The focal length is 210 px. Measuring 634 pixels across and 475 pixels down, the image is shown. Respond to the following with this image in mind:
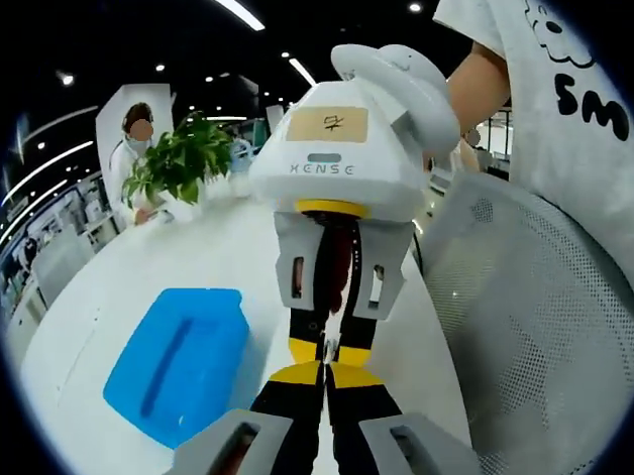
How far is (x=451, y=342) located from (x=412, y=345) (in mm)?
61

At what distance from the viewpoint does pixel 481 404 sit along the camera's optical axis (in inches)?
4.00

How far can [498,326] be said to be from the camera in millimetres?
151

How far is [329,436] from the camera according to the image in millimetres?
111

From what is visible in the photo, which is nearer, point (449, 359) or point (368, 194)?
point (368, 194)

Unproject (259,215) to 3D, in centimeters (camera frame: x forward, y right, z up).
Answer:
(54.0, -14.8, 5.9)

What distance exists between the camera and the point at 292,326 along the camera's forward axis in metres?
0.14

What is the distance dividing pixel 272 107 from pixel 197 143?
561.7cm

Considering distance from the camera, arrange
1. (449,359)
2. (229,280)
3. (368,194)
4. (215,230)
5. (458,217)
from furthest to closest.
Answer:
1. (215,230)
2. (229,280)
3. (458,217)
4. (449,359)
5. (368,194)

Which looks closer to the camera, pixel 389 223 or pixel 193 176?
pixel 389 223

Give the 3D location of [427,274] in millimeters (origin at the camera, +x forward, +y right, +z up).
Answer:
(279, 162, -52)

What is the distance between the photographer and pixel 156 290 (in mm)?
299

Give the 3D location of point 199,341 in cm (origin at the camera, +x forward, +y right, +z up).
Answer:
(20.3, -14.2, -11.9)

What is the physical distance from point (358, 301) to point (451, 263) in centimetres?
20.1

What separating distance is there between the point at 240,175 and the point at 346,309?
0.68 m

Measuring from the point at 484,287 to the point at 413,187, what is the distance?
223 millimetres

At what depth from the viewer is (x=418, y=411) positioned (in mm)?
115

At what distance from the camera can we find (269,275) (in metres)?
0.31

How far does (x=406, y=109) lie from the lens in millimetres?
62

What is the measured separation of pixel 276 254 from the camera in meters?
0.36

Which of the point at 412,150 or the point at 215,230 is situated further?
the point at 215,230

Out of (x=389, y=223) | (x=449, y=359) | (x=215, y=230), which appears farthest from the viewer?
(x=215, y=230)

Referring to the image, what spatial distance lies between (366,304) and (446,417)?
0.426 ft
